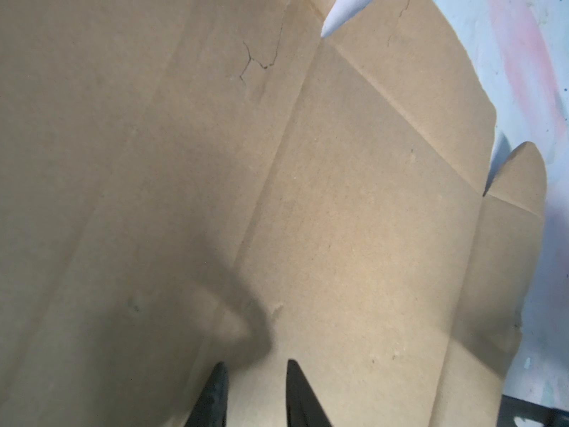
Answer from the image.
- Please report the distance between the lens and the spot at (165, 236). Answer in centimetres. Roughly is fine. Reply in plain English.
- I'd estimate 8 cm.
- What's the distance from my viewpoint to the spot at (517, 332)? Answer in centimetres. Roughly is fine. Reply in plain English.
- It's about 21 cm away.
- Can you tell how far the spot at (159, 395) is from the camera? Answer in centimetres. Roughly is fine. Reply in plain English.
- Around 7 cm.
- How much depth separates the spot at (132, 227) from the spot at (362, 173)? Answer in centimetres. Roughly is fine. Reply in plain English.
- 6 cm more distance.
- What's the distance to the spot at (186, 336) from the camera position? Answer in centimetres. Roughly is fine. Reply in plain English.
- Its depth is about 8 cm.
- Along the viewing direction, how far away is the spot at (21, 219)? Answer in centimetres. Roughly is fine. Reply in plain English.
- It's 6 cm away.
